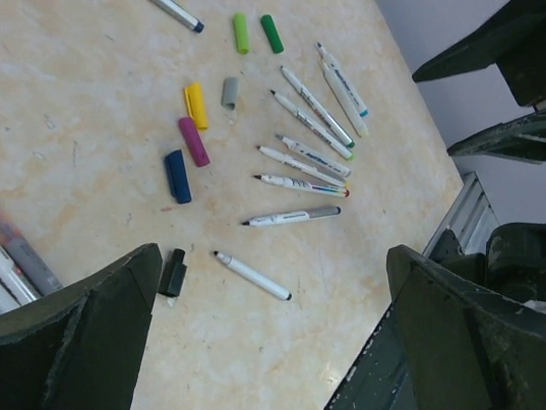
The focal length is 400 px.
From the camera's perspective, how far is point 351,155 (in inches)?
18.72

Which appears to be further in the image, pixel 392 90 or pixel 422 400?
pixel 392 90

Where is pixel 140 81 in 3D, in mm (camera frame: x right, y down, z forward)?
(-105, -98, 314)

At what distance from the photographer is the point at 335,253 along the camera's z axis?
1.381ft

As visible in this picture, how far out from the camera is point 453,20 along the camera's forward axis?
2.168 feet

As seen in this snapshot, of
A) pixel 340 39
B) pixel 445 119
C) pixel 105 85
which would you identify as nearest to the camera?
pixel 105 85

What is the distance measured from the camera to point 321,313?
1.261 ft

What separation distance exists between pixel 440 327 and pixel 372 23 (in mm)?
640

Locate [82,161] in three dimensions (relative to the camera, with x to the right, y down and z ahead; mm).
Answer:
(-129, -30, 268)

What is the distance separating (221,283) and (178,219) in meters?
0.061

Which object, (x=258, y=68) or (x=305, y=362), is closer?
(x=305, y=362)

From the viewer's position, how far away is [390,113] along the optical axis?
59.7 centimetres

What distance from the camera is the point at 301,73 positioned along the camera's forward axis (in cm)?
46.7

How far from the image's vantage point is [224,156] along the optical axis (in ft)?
1.159

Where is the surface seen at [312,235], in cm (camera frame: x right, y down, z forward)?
(4.0, 3.1, 40.4)

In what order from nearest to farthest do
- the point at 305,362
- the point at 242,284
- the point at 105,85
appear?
1. the point at 105,85
2. the point at 242,284
3. the point at 305,362

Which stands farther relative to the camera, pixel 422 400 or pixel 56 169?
pixel 56 169

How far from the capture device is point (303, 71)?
47.0 cm

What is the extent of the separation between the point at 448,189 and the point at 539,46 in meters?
0.438

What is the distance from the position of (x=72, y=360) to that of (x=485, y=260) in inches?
19.79

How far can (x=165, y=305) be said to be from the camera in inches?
11.02
